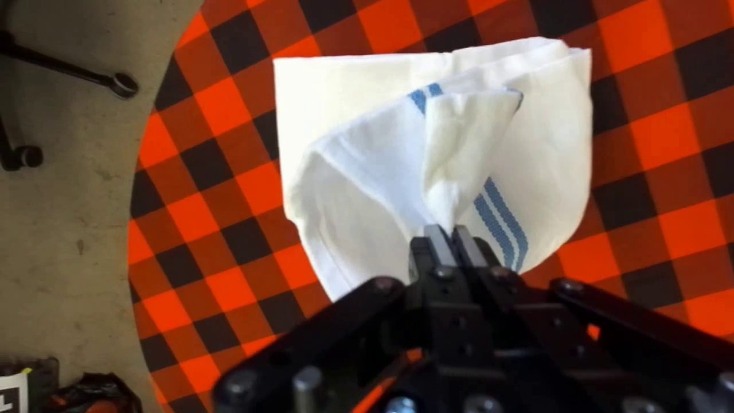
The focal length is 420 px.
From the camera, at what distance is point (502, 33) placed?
32.5 cm

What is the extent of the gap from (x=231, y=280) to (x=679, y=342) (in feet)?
1.277

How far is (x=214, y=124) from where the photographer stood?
1.256ft

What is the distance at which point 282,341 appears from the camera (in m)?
0.098

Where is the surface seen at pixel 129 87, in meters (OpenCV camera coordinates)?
(-0.638, -0.320, 1.130)

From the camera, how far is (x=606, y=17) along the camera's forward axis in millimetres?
309

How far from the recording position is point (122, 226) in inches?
50.78

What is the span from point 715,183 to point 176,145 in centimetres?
45.3

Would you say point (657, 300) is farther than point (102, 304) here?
No

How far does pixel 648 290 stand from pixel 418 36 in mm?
283

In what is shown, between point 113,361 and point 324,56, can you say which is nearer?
point 324,56

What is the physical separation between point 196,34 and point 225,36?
2.7cm

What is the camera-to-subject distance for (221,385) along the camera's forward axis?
3.27 inches

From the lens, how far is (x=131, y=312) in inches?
54.08

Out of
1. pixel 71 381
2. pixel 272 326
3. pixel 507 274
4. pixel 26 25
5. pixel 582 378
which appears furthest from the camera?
pixel 71 381

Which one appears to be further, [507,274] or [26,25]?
[26,25]

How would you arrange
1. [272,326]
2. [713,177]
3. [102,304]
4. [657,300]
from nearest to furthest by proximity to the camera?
[713,177], [657,300], [272,326], [102,304]

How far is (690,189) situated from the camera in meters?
0.326

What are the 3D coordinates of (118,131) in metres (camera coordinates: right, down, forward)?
(-0.711, -0.215, 1.205)

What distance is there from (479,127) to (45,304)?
5.663 feet

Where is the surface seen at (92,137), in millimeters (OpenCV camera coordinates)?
(-798, -200, 1222)

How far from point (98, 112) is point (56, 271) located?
0.569m

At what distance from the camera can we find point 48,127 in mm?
1231
